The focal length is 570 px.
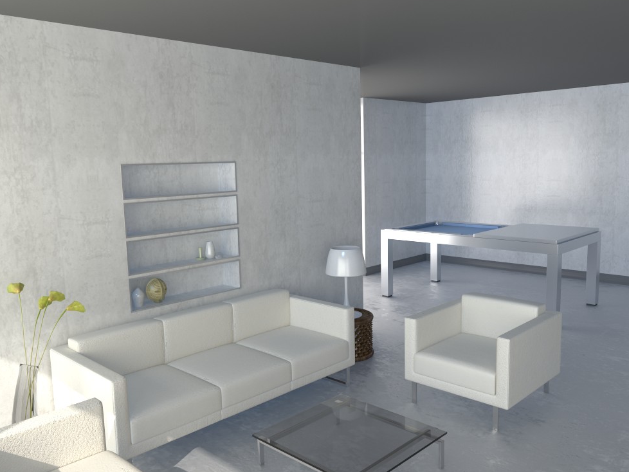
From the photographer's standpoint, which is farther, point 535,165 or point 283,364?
point 535,165

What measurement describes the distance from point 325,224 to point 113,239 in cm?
200

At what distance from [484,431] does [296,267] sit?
206 cm

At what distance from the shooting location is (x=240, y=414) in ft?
12.5

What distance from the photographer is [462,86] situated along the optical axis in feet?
22.7

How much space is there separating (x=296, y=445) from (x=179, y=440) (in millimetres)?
880

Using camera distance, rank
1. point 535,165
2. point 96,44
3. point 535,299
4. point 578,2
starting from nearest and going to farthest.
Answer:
point 578,2 < point 96,44 < point 535,299 < point 535,165

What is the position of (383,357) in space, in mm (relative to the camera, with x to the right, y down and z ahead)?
(584, 1025, 4823)

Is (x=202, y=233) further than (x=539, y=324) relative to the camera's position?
Yes

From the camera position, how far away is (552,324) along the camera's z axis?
380cm

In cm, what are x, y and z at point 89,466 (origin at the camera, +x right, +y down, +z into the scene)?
(-97, 100, 246)

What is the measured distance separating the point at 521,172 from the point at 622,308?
2553 millimetres

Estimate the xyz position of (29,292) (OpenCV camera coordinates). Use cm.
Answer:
(-167, 33, 332)

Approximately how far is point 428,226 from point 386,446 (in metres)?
4.60

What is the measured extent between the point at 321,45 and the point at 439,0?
1289 millimetres

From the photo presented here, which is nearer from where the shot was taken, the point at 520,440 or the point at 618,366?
the point at 520,440

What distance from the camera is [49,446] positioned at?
8.03 feet

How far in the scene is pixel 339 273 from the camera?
467 centimetres

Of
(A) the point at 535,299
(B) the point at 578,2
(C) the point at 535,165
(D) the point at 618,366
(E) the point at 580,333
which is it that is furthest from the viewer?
(C) the point at 535,165

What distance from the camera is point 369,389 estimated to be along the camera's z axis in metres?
4.16

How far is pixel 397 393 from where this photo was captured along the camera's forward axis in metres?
4.08

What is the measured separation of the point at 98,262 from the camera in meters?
3.61

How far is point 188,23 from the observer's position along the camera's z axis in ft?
11.2
